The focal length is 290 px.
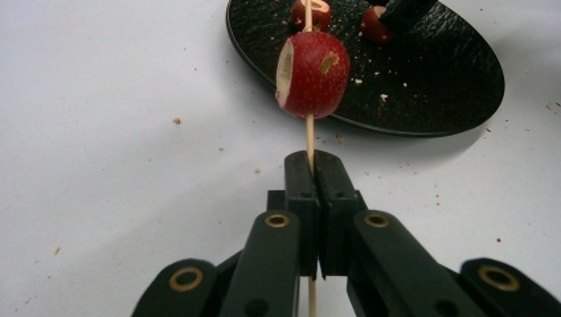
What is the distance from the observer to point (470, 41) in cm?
23.4

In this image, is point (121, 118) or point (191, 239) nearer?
point (191, 239)

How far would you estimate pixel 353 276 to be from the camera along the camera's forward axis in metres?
0.073

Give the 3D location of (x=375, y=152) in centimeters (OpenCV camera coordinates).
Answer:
(5.8, -0.4, 17.6)

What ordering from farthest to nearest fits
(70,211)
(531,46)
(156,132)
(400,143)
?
1. (531,46)
2. (400,143)
3. (156,132)
4. (70,211)

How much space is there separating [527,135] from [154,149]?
25.3 cm

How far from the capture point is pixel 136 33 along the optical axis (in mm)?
207

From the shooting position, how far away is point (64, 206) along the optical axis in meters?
0.129

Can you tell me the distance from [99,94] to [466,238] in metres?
0.222

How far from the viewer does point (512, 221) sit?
161mm

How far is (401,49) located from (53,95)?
0.244 metres

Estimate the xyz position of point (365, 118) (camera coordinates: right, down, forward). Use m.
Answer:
(0.048, -0.023, 0.163)

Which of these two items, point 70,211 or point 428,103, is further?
point 428,103

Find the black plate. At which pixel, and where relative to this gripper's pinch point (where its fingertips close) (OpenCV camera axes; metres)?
(437, 73), offset (0.109, -0.072, 0.102)

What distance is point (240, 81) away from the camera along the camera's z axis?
0.194 meters

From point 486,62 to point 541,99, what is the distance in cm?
6.8

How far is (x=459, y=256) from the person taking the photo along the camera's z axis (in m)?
0.144

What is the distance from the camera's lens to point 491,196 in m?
0.170

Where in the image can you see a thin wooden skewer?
(308, 135)
